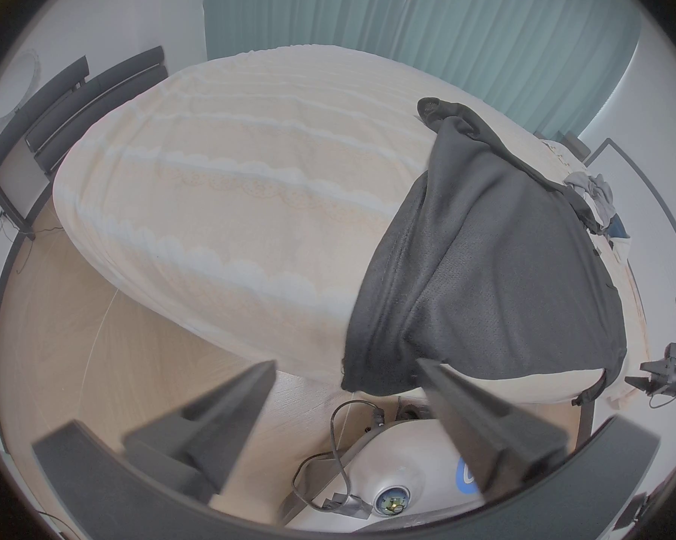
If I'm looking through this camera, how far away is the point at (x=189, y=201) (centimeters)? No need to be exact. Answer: 11 centimeters.
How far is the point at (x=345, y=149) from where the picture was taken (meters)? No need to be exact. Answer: Approximately 0.16 meters.
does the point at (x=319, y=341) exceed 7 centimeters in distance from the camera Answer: Yes.
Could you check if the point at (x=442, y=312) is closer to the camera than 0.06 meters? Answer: No.
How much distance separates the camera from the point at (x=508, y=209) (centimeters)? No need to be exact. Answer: The camera is 16 centimeters from the point at (x=508, y=209).
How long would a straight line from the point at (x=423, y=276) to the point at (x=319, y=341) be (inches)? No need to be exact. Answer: It comes to 3 inches.
